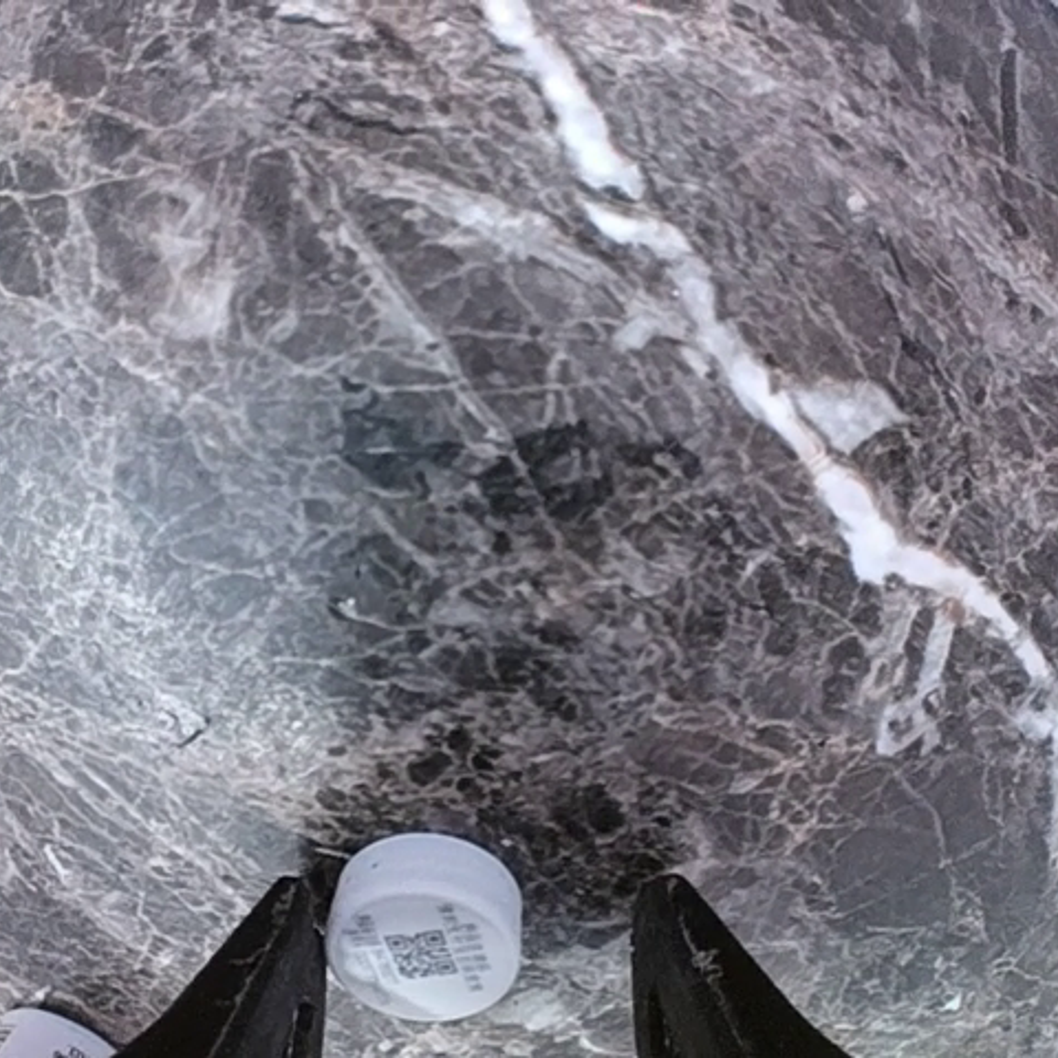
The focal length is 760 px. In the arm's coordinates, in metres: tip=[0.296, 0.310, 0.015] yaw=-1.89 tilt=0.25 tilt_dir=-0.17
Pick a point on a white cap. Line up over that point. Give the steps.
White cap: pixel (424, 920)
Where the gripper would land: (478, 914)
Gap right in the image ~ -0.006 m
Gap up in the image ~ 0.006 m
Image right, in the arm's axes = (cos(yaw), sin(yaw)) = (cos(-1.89), sin(-1.89)) = (-0.314, -0.949)
Image up, in the arm's axes = (-sin(yaw), cos(yaw)) = (0.949, -0.314)
Move = gap right * image right + gap up * image up = -0.006 * (-0.314, -0.949) + 0.006 * (0.949, -0.314) = (0.008, 0.004) m
Goal = tip + move = (0.296, 0.310) + (0.008, 0.004) = (0.304, 0.314) m
Distance to move = sqrt(0.008**2 + 0.004**2) = 0.009 m
Lined up before the move (within 0.02 m)? 0.009 < 0.02, so yes
